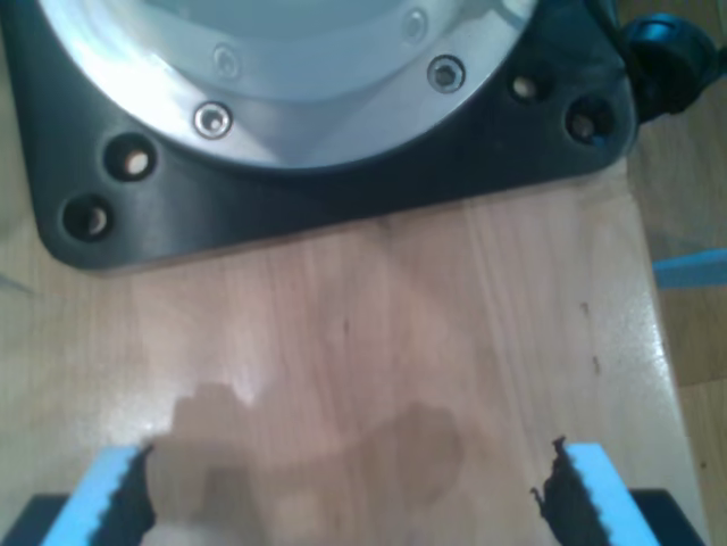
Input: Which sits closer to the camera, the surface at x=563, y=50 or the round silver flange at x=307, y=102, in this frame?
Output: The closer one is the round silver flange at x=307, y=102.
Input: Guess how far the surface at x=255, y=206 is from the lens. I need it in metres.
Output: Looks like 0.165 m.
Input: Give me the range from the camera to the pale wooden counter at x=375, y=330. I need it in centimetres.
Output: The pale wooden counter at x=375, y=330 sits about 17.1 cm away.
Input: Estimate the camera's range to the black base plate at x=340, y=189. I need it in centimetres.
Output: 15.6 cm.
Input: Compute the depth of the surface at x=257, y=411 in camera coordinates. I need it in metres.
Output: Looks like 0.170 m.
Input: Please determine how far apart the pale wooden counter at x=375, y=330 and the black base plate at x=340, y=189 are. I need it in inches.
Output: Looks like 1.5 in.
